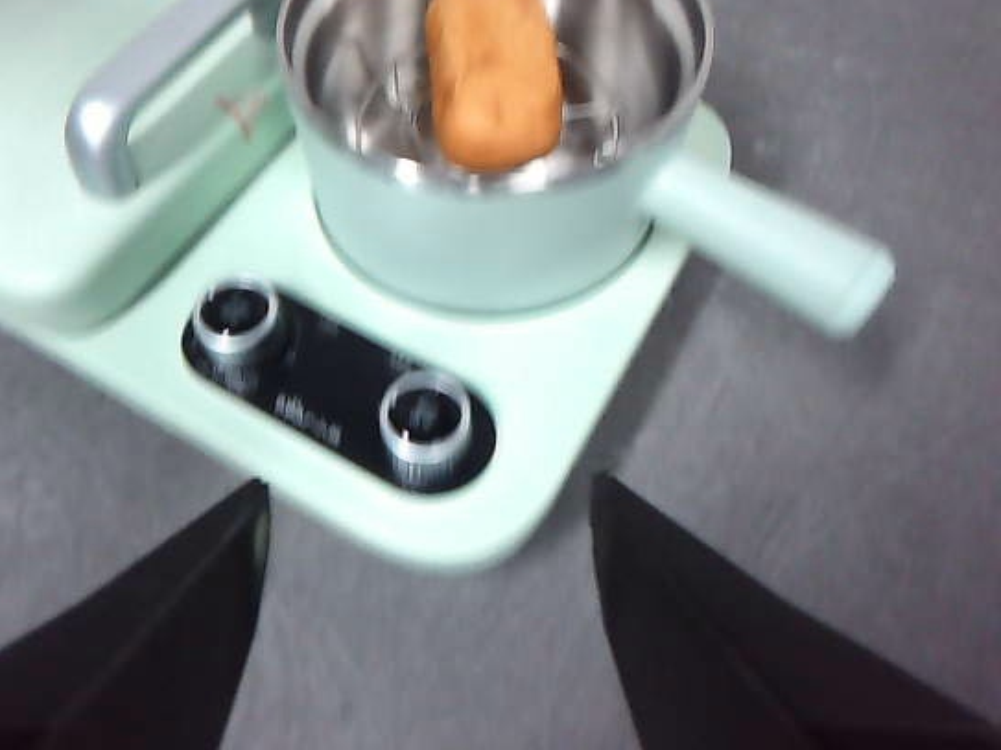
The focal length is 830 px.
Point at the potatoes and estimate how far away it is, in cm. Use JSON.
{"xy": [494, 67], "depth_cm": 29.7}
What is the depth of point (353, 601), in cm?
33.4
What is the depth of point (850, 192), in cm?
43.5
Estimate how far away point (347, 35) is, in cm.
32.4
